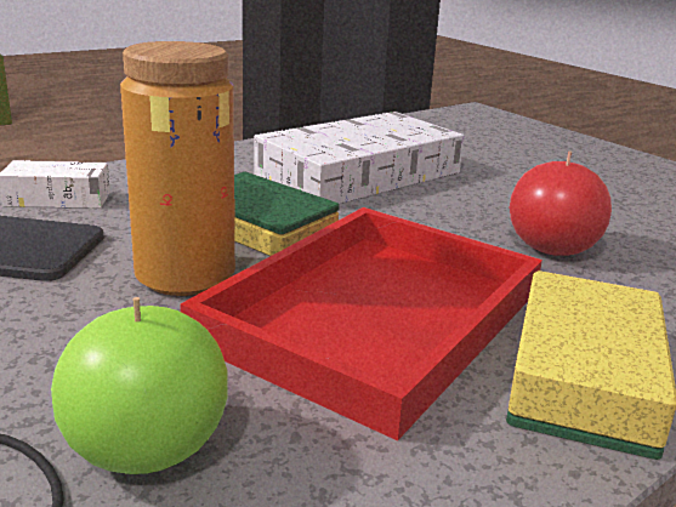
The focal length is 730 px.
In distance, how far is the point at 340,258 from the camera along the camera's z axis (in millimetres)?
509

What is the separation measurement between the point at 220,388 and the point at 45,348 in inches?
5.57

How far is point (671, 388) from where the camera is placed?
33.2cm

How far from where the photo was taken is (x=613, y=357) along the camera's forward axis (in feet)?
1.160

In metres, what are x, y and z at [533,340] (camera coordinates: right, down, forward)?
(0.098, 0.043, 0.365)

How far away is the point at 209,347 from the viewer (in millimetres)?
310

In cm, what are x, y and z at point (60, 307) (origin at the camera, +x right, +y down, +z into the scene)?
(-16.4, 3.2, 44.0)

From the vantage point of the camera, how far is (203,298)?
0.408 metres

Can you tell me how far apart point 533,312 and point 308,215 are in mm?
189

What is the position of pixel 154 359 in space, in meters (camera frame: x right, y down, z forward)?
(-0.071, 0.041, 0.290)

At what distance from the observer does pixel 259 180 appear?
578mm

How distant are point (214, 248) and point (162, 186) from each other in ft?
0.167

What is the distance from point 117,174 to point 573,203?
38.8 centimetres

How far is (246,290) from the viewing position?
43.7 centimetres

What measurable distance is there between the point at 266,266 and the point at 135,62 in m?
0.138

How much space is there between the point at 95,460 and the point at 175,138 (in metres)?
0.185

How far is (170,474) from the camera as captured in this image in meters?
0.319

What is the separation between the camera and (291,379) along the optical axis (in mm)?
371
